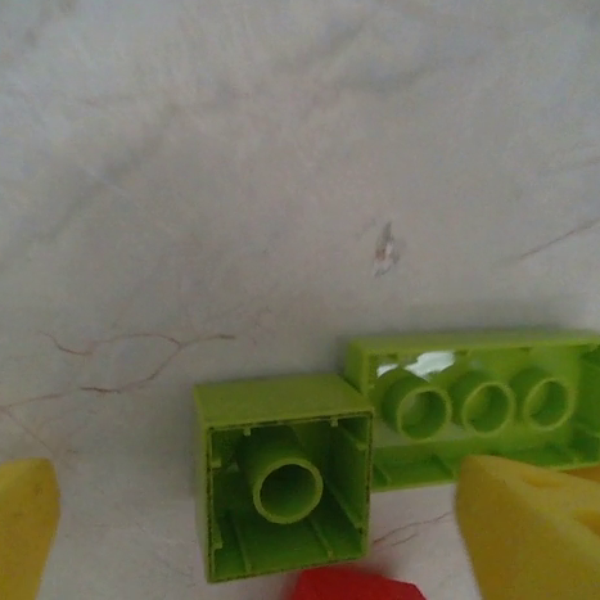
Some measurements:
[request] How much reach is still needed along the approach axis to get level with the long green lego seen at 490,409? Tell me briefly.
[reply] 2.3 cm from the fingertips.
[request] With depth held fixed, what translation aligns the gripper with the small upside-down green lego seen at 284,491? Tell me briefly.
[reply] Roughly 0.6 cm to the right and 0.6 cm down.
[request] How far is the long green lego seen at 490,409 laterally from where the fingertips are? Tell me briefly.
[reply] Close to 5.4 cm to the right.
